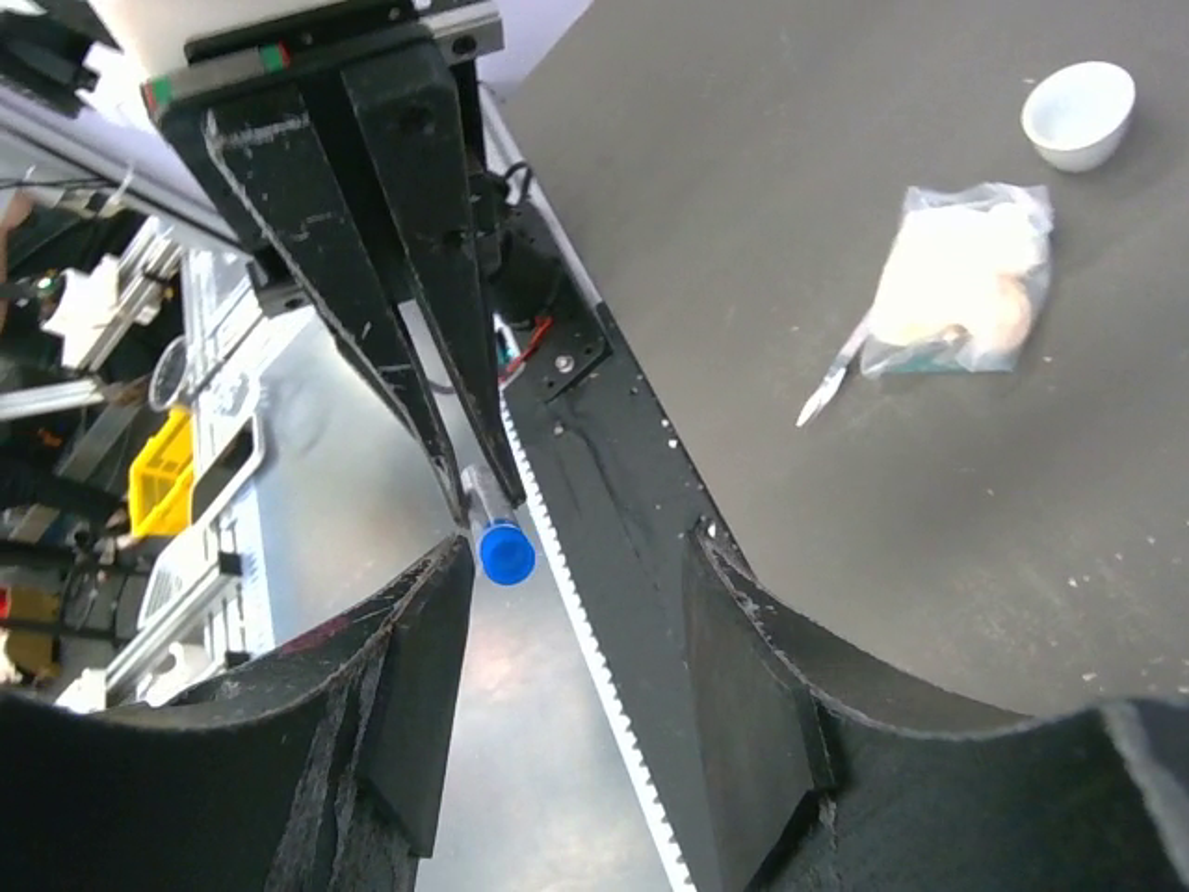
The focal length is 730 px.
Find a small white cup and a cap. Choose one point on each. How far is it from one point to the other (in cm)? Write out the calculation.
Small white cup: at (1078, 112), depth ≈ 35.4 cm
Cap: at (502, 552), depth ≈ 17.4 cm
Gap across the image ≈ 32.3 cm
Depth gap = 35.4 - 17.4 = 18.0 cm
Straight-line distance = sqrt(gap across the image^2 + depth gap^2) = sqrt(32.3^2 + 18.0^2) = 37.0 cm
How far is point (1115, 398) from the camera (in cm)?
34.1
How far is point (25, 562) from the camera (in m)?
2.814
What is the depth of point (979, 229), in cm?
37.8
